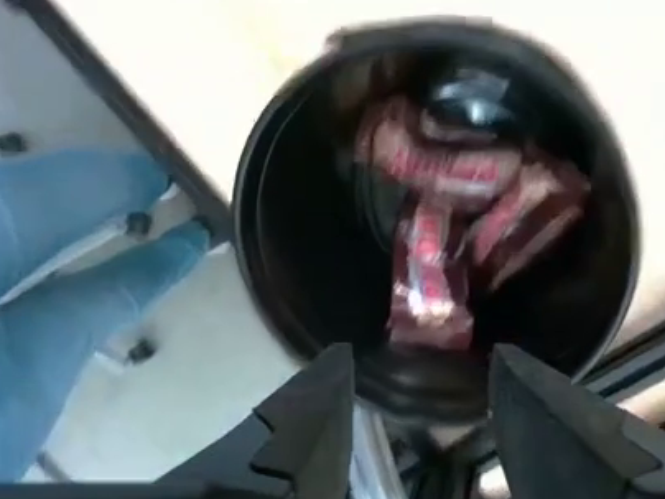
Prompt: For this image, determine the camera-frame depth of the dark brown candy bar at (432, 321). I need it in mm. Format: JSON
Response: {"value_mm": 247}

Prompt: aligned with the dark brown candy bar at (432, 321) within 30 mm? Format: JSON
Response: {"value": false}

